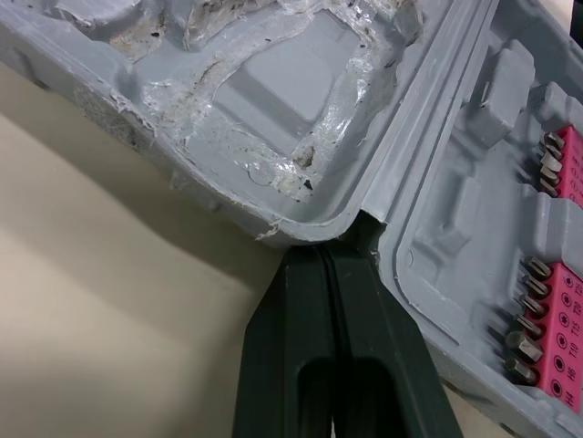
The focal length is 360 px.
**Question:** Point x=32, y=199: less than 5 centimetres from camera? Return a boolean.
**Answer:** False

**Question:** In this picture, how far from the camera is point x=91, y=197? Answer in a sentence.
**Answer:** In camera coordinates, point x=91, y=197 has a depth of 8.6 centimetres.

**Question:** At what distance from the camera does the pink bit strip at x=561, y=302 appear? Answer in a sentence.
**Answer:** Looking through the camera, the pink bit strip at x=561, y=302 is about 11.8 centimetres away.

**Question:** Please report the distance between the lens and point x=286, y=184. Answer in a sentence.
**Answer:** Point x=286, y=184 is at a depth of 10.1 centimetres.

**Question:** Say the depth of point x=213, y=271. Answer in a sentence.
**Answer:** The image puts point x=213, y=271 at a depth of 9.2 centimetres.

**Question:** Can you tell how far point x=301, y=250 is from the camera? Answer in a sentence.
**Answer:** Point x=301, y=250 appears at a camera distance of 8.6 centimetres.

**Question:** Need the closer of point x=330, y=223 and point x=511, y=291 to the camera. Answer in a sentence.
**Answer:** In the comparison between point x=330, y=223 and point x=511, y=291, the closer to the camera is point x=330, y=223.

